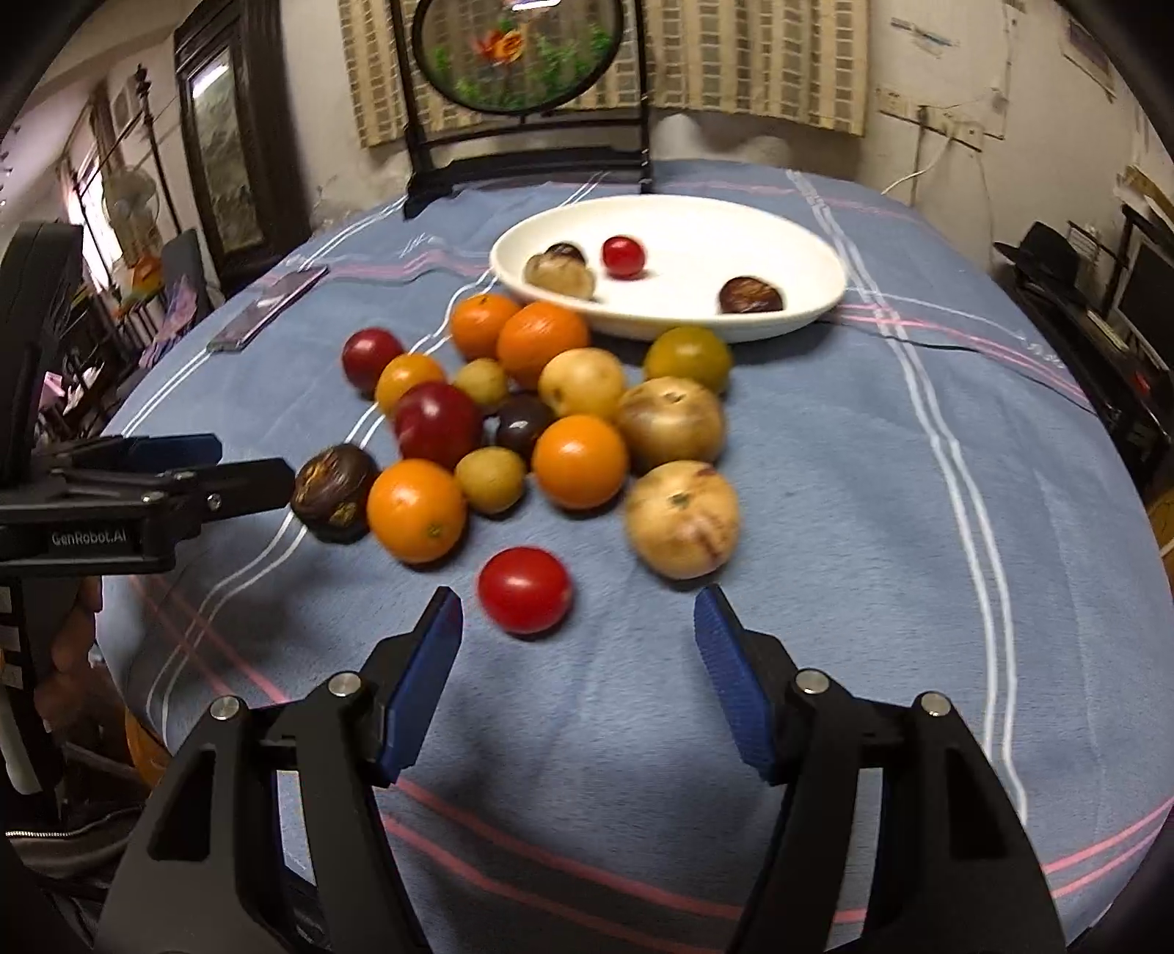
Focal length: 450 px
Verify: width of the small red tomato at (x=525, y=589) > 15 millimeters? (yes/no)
Yes
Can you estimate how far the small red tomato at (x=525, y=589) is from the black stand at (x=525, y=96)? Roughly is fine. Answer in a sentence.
As the crow flies, the black stand at (x=525, y=96) to the small red tomato at (x=525, y=589) is 645 millimeters.
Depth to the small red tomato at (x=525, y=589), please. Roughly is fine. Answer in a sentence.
The small red tomato at (x=525, y=589) has a depth from the camera of 130 millimeters.
